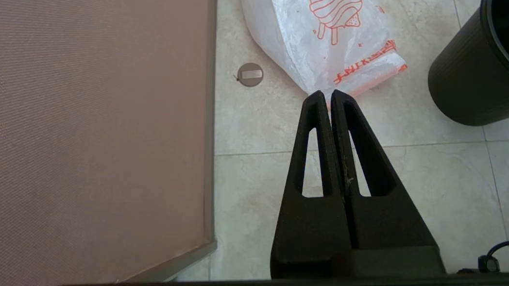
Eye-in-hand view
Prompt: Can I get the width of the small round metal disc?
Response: 57mm.

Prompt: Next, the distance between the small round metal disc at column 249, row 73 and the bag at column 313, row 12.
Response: 200mm.

